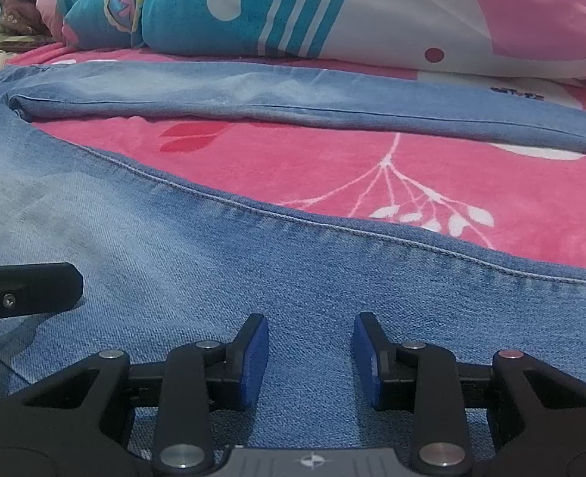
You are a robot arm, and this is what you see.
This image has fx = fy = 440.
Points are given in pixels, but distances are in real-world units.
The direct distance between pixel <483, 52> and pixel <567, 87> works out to 5 inches.
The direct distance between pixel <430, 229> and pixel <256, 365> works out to 5 inches.
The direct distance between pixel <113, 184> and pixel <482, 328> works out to 8 inches.
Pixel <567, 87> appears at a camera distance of 17 inches.
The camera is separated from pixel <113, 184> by 10 inches.
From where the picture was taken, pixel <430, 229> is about 8 inches away.
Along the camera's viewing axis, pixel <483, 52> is 17 inches out.
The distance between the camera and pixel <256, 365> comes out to 4 inches.
